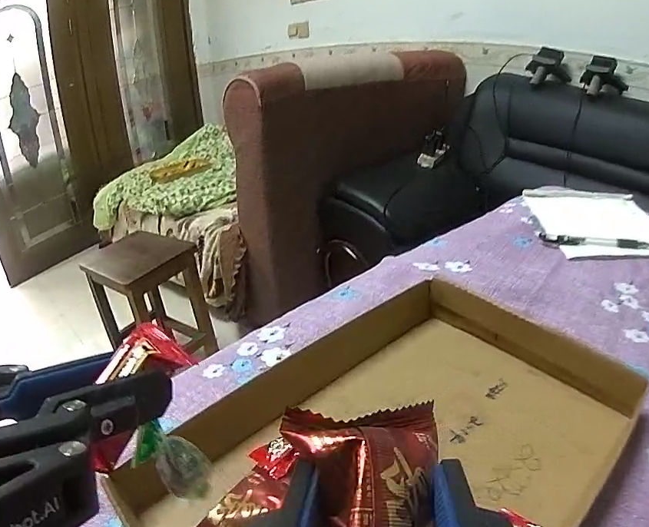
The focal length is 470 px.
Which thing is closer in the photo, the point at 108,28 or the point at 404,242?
the point at 404,242

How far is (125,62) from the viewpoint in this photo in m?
2.774

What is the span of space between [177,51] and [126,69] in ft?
1.290

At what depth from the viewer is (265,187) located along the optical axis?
1.353 metres

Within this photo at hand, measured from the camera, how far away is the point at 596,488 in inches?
7.61

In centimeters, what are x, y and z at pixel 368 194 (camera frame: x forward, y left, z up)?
(137.7, -12.5, 20.3)

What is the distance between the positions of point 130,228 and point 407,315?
209.0cm

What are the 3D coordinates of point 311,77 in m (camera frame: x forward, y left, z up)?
(1.309, 0.048, 0.545)

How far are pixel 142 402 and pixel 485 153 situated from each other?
5.160 ft

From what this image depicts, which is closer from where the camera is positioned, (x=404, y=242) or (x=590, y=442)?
(x=590, y=442)

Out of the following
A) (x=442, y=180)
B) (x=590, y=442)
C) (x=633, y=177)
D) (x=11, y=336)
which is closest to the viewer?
(x=590, y=442)

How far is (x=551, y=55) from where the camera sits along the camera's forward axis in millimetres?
1437

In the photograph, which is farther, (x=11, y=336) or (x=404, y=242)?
(x=11, y=336)

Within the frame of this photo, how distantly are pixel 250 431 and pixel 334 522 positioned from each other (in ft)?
0.705

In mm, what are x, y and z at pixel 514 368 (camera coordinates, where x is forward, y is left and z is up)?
(331, -144, -77)

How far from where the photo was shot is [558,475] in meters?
0.239

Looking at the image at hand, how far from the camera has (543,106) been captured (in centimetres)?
138.7

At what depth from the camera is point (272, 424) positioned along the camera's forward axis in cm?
30.8

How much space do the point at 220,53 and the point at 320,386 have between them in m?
3.147

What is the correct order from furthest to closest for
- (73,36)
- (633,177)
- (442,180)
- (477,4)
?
(73,36)
(477,4)
(442,180)
(633,177)

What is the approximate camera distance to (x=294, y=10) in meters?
2.364

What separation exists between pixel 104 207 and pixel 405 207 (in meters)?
1.694

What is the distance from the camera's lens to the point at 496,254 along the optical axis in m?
0.494
